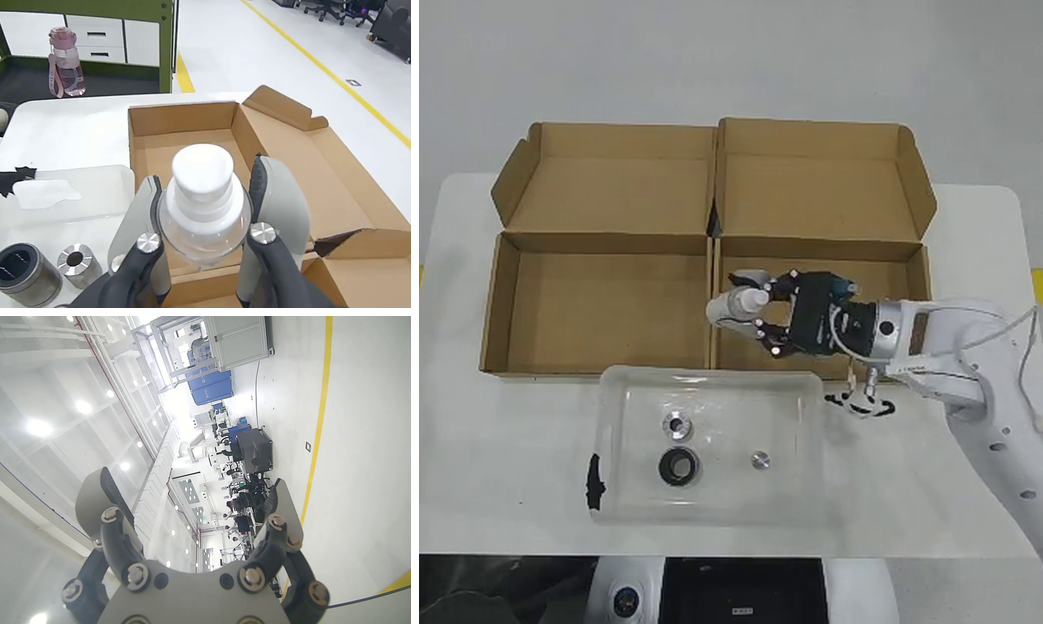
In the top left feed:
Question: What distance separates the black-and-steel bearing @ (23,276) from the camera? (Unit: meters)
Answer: 0.25

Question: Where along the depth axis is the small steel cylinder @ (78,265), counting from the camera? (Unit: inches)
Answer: 11

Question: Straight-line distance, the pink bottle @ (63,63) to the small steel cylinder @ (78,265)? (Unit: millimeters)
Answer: 809

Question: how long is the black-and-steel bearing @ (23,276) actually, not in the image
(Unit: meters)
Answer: 0.08

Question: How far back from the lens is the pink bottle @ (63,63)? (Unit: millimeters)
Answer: 831

